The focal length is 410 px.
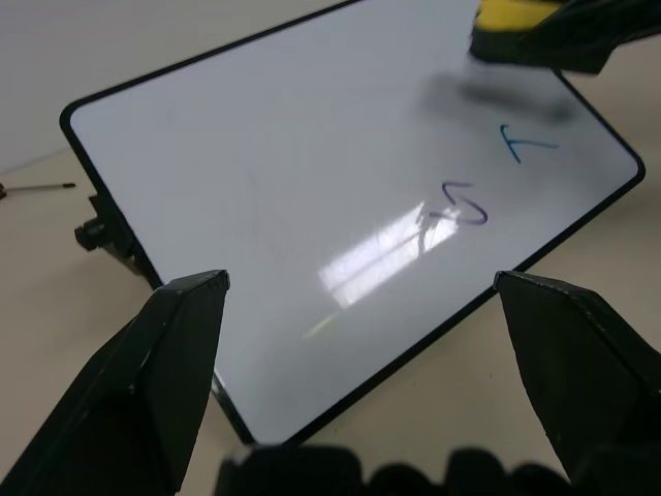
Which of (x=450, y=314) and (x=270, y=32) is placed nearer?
(x=450, y=314)

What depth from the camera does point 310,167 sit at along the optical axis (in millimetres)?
215

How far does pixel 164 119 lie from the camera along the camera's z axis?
0.689 ft

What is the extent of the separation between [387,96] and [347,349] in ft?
0.488

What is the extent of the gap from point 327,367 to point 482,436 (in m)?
0.070

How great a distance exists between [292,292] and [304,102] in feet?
0.358

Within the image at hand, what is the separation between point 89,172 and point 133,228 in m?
0.038

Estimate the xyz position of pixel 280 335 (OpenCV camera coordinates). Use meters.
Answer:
(-0.023, 0.038, 0.186)

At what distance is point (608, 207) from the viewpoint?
250mm

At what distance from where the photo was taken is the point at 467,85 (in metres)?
0.252

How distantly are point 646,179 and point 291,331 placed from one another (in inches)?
10.04

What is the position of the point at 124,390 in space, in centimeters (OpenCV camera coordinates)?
(-3.0, 2.0, 5.8)

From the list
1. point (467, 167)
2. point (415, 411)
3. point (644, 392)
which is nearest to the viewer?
point (644, 392)

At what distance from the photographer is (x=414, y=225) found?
214 mm

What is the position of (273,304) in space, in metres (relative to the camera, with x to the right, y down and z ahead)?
(-0.027, 0.024, 0.189)

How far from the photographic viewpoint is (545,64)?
20.5 cm

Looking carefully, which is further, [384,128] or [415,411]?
[384,128]

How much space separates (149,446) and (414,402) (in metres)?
0.138

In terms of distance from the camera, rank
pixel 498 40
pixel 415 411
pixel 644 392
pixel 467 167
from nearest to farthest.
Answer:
1. pixel 644 392
2. pixel 415 411
3. pixel 498 40
4. pixel 467 167

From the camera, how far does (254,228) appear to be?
7.85 inches

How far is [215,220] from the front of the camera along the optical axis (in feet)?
0.648

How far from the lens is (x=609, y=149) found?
0.828ft

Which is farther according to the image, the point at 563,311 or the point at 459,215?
the point at 459,215
